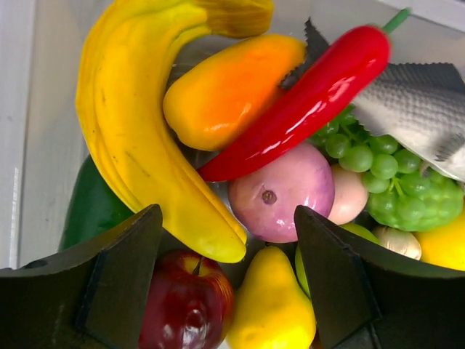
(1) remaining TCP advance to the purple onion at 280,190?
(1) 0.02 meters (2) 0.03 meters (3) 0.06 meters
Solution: 2
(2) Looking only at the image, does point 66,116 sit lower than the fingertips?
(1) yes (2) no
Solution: 2
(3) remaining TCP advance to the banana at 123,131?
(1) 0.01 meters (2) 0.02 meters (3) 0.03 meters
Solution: 3
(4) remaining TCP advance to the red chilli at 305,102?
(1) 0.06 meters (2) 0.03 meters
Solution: 1
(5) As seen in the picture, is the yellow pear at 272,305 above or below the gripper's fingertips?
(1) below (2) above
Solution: 1
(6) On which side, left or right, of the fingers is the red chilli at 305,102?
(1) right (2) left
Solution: 1
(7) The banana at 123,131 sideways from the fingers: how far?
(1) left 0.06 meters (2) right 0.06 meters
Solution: 1
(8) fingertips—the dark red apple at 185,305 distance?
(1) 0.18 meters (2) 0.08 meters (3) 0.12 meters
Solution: 2
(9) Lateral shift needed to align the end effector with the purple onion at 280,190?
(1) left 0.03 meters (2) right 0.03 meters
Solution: 2
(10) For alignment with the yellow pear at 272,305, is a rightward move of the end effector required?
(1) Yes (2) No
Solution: 1
